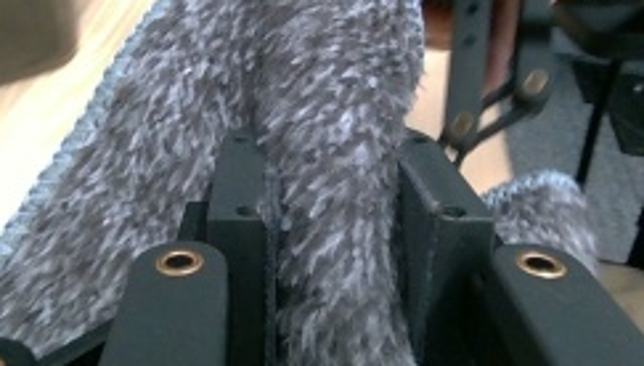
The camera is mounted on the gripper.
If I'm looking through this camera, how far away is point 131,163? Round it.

0.10 m

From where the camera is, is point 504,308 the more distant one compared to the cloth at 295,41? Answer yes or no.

no

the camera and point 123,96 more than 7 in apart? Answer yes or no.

no

